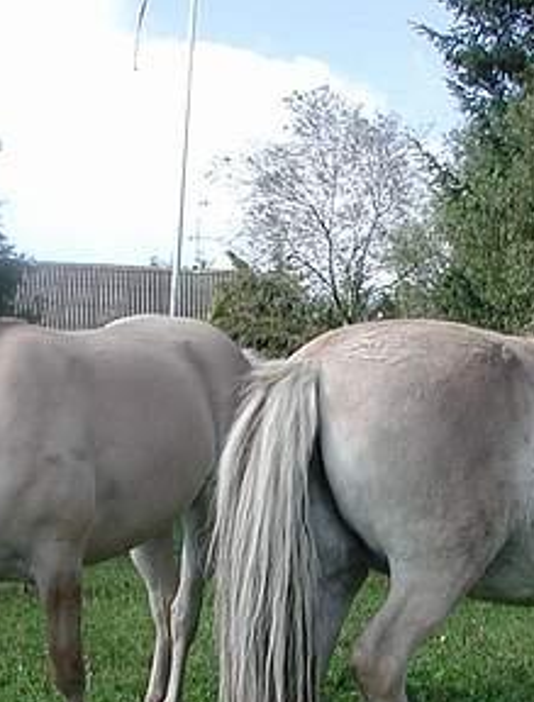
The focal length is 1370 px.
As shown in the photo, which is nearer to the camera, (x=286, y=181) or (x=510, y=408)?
(x=510, y=408)

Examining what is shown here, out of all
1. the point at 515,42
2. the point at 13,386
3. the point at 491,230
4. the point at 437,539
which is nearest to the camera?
the point at 437,539

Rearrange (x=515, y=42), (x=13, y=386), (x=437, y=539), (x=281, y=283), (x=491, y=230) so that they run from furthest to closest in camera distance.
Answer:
(x=281, y=283)
(x=515, y=42)
(x=491, y=230)
(x=13, y=386)
(x=437, y=539)

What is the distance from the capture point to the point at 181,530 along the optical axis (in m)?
7.56

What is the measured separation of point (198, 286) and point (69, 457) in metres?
46.0

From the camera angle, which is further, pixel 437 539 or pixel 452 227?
pixel 452 227

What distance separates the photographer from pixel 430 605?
4.44 metres

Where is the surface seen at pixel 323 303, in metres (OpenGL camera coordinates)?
(1.57, 1.31, -38.89)

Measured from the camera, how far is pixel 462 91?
3279 cm

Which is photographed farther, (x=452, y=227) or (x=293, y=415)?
(x=452, y=227)

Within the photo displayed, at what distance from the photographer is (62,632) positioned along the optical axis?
5.51 meters

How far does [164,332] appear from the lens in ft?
23.8

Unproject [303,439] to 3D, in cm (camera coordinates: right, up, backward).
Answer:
(12, -29, -452)

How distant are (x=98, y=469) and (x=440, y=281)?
26051 millimetres

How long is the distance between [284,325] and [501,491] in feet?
112

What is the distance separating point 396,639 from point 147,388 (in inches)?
95.8

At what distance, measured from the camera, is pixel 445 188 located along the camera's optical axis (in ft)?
110

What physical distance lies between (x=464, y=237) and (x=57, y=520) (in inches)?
915

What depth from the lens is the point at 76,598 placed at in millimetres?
5545

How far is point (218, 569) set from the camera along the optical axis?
14.8 feet

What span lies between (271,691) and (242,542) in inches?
19.5

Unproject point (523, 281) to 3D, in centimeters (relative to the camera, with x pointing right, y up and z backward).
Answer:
(425, 113, -2315)

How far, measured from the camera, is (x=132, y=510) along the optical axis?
6227 mm
